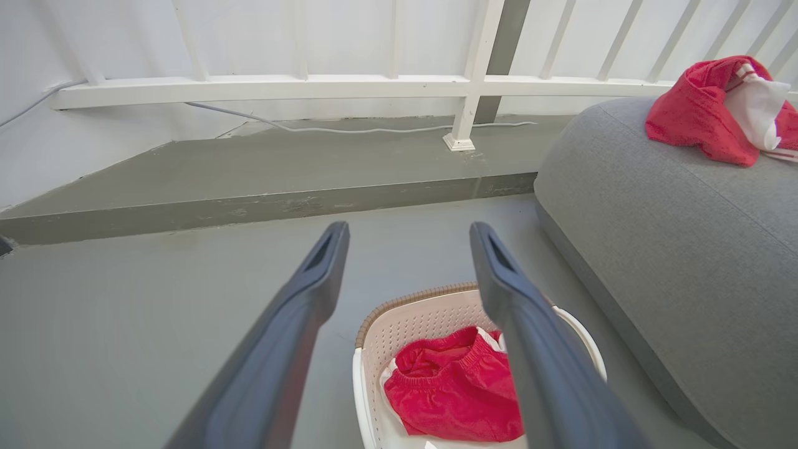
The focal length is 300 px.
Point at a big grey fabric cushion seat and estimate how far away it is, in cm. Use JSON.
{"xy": [674, 222], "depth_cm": 39.5}
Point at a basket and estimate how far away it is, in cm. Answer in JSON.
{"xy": [427, 313], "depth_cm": 44.6}
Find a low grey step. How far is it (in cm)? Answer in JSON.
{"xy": [270, 175], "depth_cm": 68.9}
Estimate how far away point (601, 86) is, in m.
0.811
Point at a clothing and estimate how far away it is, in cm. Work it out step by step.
Position in the image: (691, 119)
Endpoints: (721, 59), (721, 161)
Size in pixels = 161 - 59 = 102 px
Real size ≈ 13.0 cm
Distance = focal length * real size / size in pixels = 300 * 13.0 / 102 = 38.2 cm
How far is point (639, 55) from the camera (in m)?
0.903
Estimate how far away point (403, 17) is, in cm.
59.7
